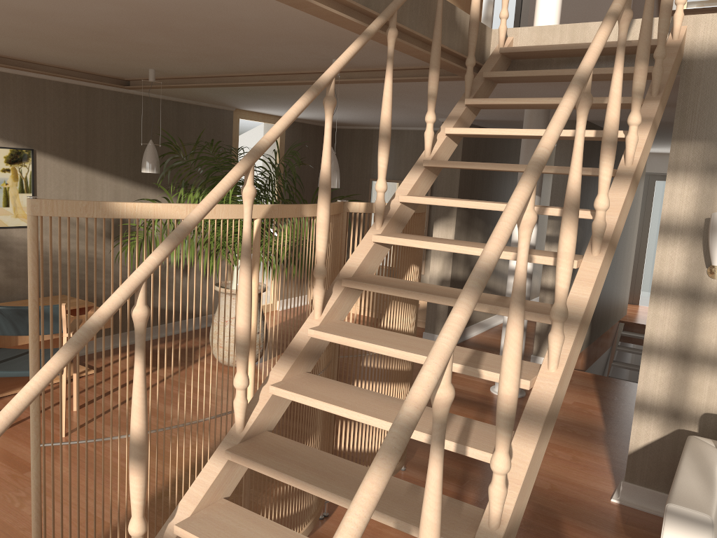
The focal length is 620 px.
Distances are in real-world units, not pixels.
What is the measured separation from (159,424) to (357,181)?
4.86 m

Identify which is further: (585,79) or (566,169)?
(566,169)

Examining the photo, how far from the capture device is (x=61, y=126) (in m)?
5.20

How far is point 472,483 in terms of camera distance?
12.2 feet

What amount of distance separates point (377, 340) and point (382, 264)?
3.16 feet

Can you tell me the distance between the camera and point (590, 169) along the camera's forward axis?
255 centimetres

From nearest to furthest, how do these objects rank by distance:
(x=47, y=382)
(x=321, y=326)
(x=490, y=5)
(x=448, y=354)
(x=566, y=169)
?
(x=448, y=354) < (x=47, y=382) < (x=321, y=326) < (x=566, y=169) < (x=490, y=5)

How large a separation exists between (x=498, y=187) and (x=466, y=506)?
5984mm

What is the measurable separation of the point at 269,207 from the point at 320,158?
238 inches

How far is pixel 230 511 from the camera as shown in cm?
201

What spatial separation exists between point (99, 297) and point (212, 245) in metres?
1.28

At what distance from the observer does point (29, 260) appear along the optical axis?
1866 millimetres

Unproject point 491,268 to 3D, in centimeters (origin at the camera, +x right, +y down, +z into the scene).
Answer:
(29, 0, 133)

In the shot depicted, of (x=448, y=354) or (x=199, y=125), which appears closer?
(x=448, y=354)

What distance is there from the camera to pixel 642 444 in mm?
3530

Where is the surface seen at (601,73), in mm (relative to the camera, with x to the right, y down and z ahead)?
(1204, -968, 3081)

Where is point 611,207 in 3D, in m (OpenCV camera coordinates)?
(0.98, -0.24, 2.41)

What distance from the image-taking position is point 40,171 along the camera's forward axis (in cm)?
510

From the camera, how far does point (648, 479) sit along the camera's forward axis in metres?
3.53

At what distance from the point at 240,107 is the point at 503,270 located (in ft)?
12.5

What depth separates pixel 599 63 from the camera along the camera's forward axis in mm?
3471

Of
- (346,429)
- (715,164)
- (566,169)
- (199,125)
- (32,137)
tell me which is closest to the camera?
(566,169)
